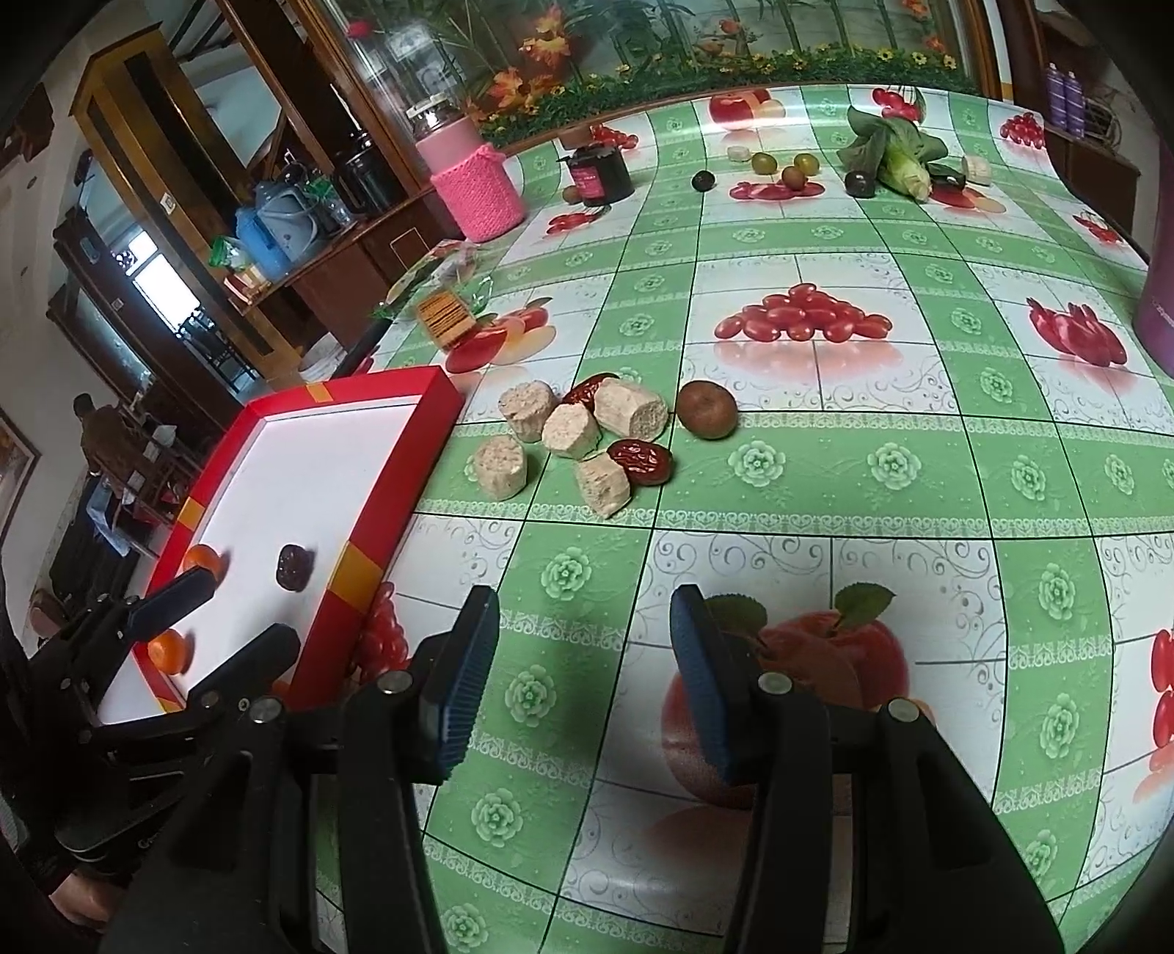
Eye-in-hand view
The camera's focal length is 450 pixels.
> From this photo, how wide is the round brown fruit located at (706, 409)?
25 millimetres
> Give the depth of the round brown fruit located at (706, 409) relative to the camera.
172 millimetres
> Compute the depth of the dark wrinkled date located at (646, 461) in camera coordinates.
173 millimetres
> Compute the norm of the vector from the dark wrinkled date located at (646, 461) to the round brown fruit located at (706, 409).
32 millimetres
